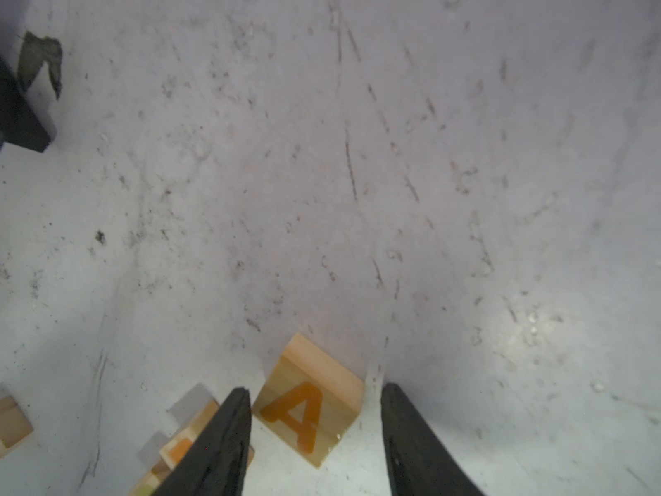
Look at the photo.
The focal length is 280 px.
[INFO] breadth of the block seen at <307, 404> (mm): 29
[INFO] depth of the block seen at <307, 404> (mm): 92
